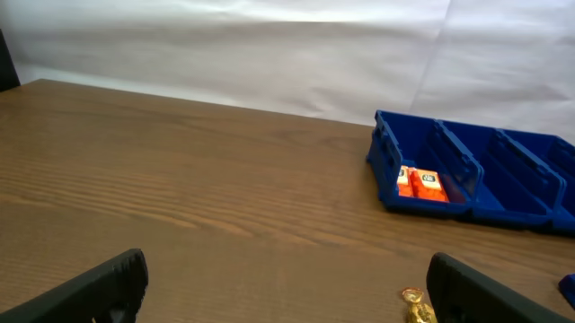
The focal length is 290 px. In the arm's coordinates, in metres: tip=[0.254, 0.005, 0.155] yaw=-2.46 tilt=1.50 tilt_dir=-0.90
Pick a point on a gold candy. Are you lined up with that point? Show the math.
Gold candy: at (416, 306)
Spot straight below the gripper: below the image
Offset right in the image ≈ 0.136 m
Offset up in the image ≈ 0.099 m
Image right, in the arm's axes = (cos(yaw), sin(yaw)) = (cos(-2.46), sin(-2.46)) = (-0.777, -0.630)
Image up, in the arm's axes = (-sin(yaw), cos(yaw)) = (0.630, -0.777)
Move = offset right * image right + offset up * image up = 0.136 * (-0.777, -0.630) + 0.099 * (0.630, -0.777) = (-0.043, -0.163) m
Target = tip + move = (0.254, 0.005) + (-0.043, -0.163) = (0.211, -0.158) m
Distance to move = sqrt((-0.043)^2 + (-0.163)^2) = 0.169 m
Lined up (within 0.02 m)? 0.169 >= 0.02, so no
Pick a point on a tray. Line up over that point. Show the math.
Tray: at (467, 170)
Spot straight below the gripper: below the image
Offset right in the image ≈ 0.228 m
Offset up in the image ≈ 0.251 m
Image right, in the arm's axes = (cos(yaw), sin(yaw)) = (cos(-2.46), sin(-2.46)) = (-0.777, -0.630)
Image up, in the arm's axes = (-sin(yaw), cos(yaw)) = (0.630, -0.777)
Move = offset right * image right + offset up * image up = 0.228 * (-0.777, -0.630) + 0.251 * (0.630, -0.777) = (-0.019, -0.339) m
Target = tip + move = (0.254, 0.005) + (-0.019, -0.339) = (0.235, -0.334) m
Distance to move = sqrt((-0.019)^2 + (-0.339)^2) = 0.340 m
Lined up already (within 0.02 m)? 0.340 >= 0.02, so no
